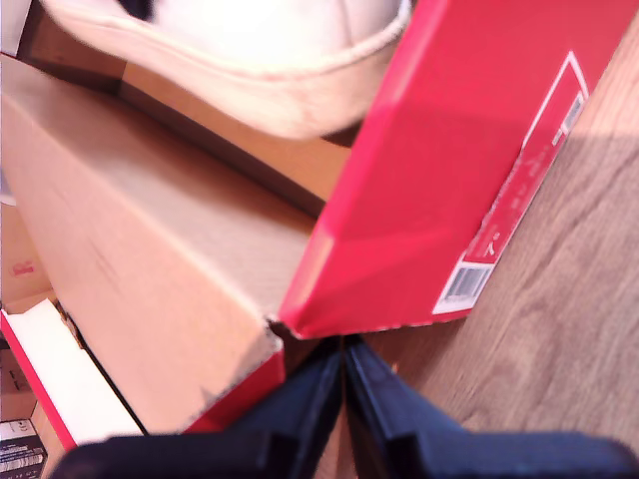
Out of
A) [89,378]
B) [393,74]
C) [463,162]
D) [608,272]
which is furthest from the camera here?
[89,378]

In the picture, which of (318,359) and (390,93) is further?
(318,359)

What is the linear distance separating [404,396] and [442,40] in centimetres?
6.7

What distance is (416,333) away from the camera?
20.3 centimetres

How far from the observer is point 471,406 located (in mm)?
185

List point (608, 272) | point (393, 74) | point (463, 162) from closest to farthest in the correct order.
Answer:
point (393, 74)
point (463, 162)
point (608, 272)

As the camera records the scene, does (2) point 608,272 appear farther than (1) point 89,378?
No

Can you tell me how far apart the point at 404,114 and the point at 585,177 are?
118 mm

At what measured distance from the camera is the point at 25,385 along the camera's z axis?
405mm

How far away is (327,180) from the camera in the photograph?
0.238 meters

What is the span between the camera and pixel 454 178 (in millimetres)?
109

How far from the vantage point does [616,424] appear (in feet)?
0.507

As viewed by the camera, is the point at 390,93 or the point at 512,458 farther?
the point at 390,93

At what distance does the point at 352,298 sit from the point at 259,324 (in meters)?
0.021

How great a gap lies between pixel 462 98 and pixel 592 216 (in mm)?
101

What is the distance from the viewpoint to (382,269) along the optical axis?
105mm

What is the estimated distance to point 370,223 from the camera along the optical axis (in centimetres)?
9.2

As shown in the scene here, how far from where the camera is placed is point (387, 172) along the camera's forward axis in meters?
0.087

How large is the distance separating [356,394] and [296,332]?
0.022 metres

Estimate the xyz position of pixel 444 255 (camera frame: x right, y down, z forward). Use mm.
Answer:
(32, 2, 129)

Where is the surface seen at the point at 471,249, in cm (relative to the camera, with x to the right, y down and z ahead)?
(4.5, 0.0, 14.4)

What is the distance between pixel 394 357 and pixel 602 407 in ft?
0.271

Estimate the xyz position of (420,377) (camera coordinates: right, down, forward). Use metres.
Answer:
(0.040, 0.057, 0.200)
